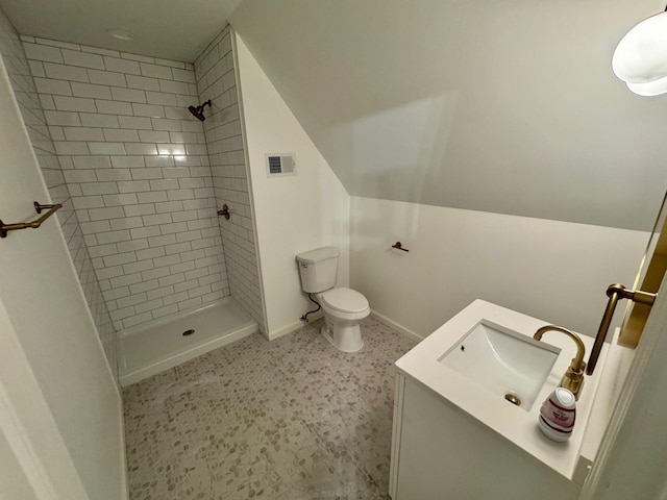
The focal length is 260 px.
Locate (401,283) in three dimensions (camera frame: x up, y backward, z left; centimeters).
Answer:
(-27, -214, -55)

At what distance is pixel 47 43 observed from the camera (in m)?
1.60

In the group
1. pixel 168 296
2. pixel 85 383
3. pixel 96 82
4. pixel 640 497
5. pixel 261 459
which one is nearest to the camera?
pixel 640 497

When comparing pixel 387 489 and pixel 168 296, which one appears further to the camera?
pixel 168 296

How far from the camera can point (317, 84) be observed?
1498mm

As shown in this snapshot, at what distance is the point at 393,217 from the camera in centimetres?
205

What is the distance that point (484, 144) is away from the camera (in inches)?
47.4

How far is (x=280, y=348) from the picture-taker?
82.5 inches

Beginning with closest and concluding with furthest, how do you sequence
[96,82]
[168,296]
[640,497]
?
[640,497] → [96,82] → [168,296]

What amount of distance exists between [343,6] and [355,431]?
200 centimetres

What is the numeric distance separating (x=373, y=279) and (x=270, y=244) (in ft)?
3.19

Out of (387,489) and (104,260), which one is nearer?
(387,489)

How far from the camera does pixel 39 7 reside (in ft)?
4.26

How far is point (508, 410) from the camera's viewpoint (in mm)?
781

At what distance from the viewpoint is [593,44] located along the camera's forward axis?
77cm

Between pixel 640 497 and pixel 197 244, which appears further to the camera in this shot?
pixel 197 244

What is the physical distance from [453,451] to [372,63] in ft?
5.07

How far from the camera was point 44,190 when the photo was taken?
112 centimetres

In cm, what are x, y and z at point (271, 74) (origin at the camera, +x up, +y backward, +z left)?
(109, -165, 39)

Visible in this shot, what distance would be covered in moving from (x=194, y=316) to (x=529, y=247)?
2.63 meters

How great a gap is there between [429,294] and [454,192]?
0.78 m

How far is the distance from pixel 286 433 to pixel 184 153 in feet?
7.12

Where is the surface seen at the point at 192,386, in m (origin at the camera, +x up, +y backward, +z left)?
(-0.91, -1.76, 0.94)
